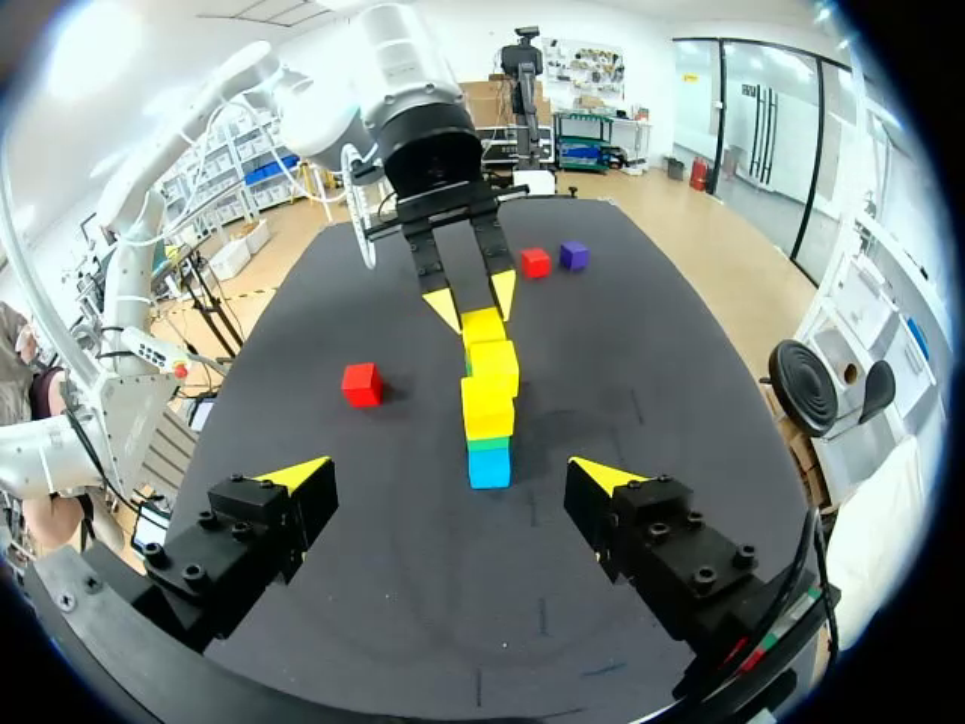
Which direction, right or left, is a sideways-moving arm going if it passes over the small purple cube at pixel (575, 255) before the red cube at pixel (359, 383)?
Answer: Left.
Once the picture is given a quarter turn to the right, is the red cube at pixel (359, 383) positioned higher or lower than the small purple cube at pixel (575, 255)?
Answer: Higher.
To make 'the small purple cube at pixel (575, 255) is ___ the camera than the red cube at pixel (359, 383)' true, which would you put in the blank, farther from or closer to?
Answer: Farther from.
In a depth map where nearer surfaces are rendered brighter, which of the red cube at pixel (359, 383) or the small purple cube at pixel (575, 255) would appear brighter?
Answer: The red cube.
